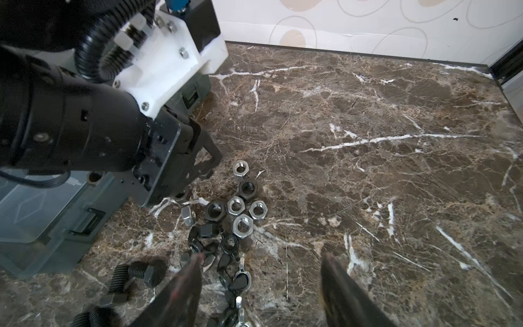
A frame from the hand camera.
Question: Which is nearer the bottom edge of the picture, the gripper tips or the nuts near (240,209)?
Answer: The gripper tips are closer to the bottom edge than the nuts near (240,209).

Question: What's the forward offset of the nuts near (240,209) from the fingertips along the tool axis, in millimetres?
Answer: About 113 millimetres, forward only.

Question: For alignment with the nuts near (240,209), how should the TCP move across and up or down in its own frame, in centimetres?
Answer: Shift 2.6 centimetres to the left and 6.0 centimetres down.

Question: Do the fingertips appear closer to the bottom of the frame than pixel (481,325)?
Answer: No.

